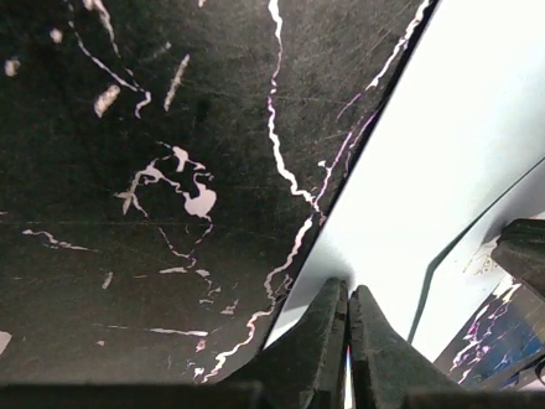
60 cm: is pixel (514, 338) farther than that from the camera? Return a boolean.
false

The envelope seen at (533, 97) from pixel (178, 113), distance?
8.4 cm

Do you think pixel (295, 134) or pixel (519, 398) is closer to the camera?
pixel (519, 398)

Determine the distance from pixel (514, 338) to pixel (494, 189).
21.2 cm

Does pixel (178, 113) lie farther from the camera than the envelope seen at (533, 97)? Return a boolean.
false

